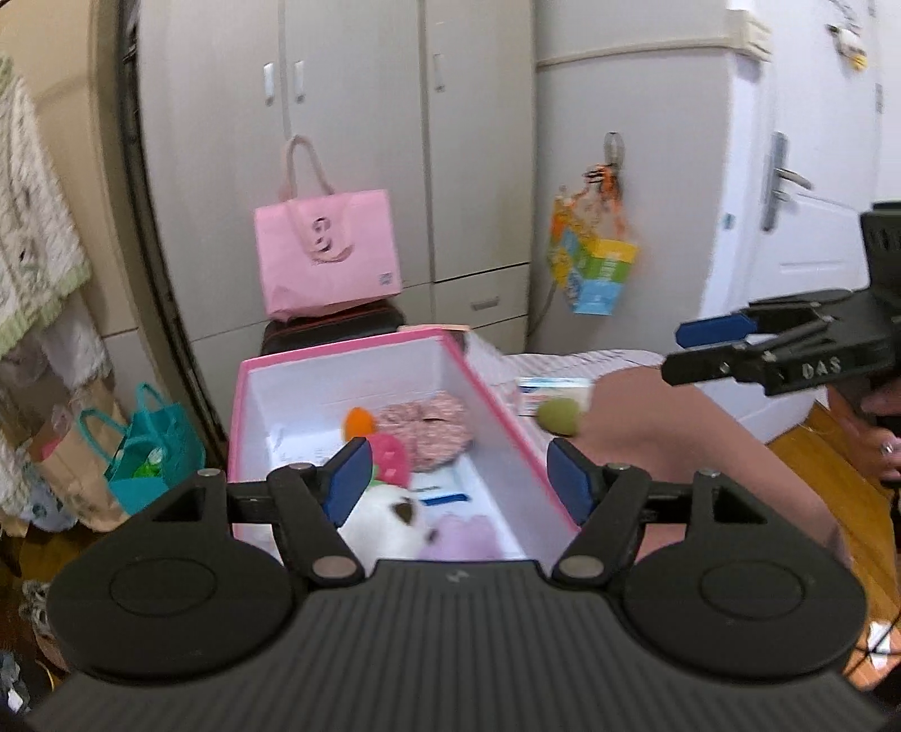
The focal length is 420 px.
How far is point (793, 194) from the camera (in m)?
0.688
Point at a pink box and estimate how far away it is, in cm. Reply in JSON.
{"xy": [295, 397], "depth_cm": 40.9}
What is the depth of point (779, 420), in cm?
117.3
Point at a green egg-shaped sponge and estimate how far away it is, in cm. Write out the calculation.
Position in the image: (558, 415)
Edge pixels: (536, 413), (578, 419)
Size in pixels = sqrt((578 - 536)**2 + (419 - 413)**2) = 42 px
True size ~ 4.8 cm
Distance = focal length * true size / size in pixels = 420 * 4.8 / 42 = 48.0 cm
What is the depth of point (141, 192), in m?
0.770
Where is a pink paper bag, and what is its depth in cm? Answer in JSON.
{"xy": [326, 253], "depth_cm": 91.2}
